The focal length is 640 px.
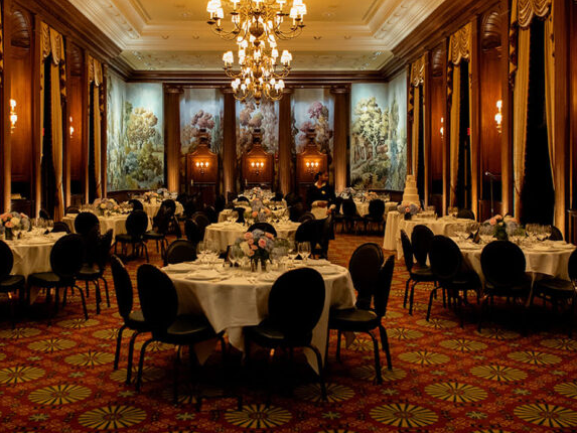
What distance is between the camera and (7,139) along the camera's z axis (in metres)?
9.62

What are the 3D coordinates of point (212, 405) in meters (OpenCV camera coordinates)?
(-0.52, 1.29, 4.49)

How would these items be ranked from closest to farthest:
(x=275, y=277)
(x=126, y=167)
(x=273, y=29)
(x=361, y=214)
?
(x=275, y=277) < (x=273, y=29) < (x=361, y=214) < (x=126, y=167)

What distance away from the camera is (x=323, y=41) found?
1740cm

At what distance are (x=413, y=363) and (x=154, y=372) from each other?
214 cm

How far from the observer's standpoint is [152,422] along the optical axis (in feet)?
13.7

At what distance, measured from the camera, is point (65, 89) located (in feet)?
42.8

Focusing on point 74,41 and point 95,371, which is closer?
point 95,371

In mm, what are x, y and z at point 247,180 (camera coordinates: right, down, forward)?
(-1332, -1158, 20464)

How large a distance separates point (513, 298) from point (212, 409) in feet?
13.3

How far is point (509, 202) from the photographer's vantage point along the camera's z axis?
10071mm

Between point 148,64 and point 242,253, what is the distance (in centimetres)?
1585

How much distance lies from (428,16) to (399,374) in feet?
34.1

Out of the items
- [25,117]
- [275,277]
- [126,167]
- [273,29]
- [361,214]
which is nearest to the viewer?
[275,277]

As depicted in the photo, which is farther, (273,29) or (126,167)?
(126,167)

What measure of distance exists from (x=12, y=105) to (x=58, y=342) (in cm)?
782

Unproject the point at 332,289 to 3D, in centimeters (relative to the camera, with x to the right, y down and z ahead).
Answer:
(34, 55, 500)

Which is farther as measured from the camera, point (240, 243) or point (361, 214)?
point (361, 214)

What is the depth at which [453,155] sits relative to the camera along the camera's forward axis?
528 inches

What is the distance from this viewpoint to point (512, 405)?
4.56 meters

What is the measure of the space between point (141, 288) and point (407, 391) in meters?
2.06

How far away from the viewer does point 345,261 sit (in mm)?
11125

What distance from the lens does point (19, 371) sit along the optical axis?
203 inches
